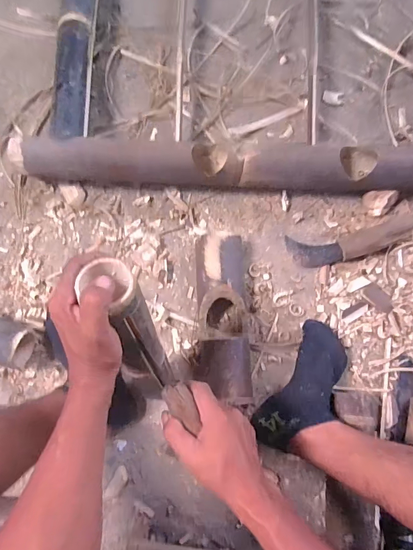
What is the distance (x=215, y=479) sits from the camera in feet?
1.215

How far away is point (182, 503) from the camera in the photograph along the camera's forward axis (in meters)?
0.561

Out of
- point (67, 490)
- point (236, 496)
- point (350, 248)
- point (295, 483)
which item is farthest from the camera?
point (350, 248)

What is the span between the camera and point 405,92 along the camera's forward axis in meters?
0.788

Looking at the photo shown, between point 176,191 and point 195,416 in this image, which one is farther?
point 176,191

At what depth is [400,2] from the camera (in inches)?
33.36

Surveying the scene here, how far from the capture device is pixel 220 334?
0.651m

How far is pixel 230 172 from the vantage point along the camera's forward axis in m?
0.660

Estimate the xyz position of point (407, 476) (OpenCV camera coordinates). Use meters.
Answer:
(0.226, 0.227, 0.399)

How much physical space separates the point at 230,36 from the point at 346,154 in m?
0.330

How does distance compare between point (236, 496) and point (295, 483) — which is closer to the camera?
point (236, 496)

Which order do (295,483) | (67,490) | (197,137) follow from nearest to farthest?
(67,490) → (295,483) → (197,137)

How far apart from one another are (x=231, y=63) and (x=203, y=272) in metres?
0.418

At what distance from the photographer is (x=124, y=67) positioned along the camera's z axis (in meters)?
0.773

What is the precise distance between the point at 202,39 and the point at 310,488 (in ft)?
2.753

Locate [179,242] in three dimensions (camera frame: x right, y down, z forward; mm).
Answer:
(-48, -52, 691)

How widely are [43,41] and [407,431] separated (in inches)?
37.34

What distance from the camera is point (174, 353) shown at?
0.637 metres

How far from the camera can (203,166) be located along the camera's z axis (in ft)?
2.321

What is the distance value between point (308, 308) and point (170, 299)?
242 mm

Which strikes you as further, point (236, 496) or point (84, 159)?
point (84, 159)

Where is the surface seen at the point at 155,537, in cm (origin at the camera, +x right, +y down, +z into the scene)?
(-8.1, 41.5, 54.3)

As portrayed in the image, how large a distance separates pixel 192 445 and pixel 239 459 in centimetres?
5.3
